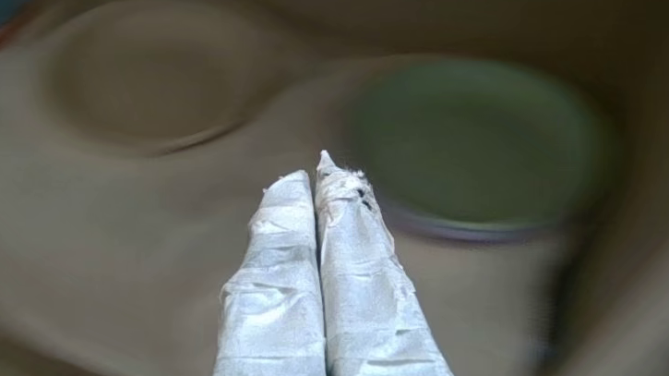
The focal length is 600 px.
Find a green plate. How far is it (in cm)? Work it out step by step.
Pixel: (479, 148)
Opposite edges: (344, 142), (608, 161)
Apparent span = sqrt((608 - 344)^2 + (161 - 142)^2) = 265 px
True span: about 18.6 cm
Depth = focal length * true span / apparent span = 600 * 18.6 / 265 = 42.1 cm
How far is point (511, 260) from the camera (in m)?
0.401
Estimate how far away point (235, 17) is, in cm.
61.9
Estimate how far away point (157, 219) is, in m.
0.483
